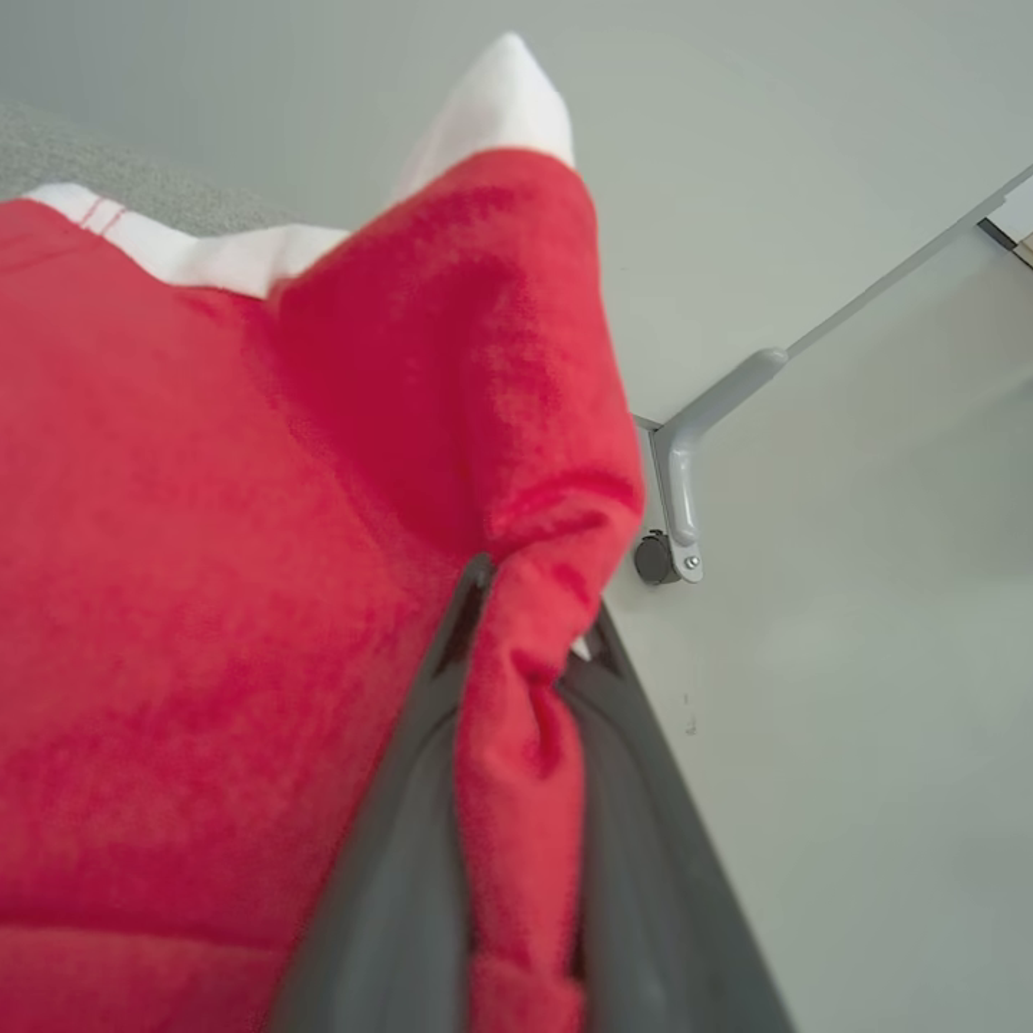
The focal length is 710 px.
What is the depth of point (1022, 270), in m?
2.772
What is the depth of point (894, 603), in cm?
117.6
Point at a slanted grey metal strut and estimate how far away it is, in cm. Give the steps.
Position in the image: (666, 557)
Edge pixels: (642, 577), (719, 380)
Apparent span = √((719 - 642)² + (577 - 380)²) = 212 px
Physical span ≈ 25.4 cm
Depth = focal length × physical span / apparent span = 710 × 25.4 / 212 = 85.1 cm
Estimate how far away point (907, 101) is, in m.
0.511
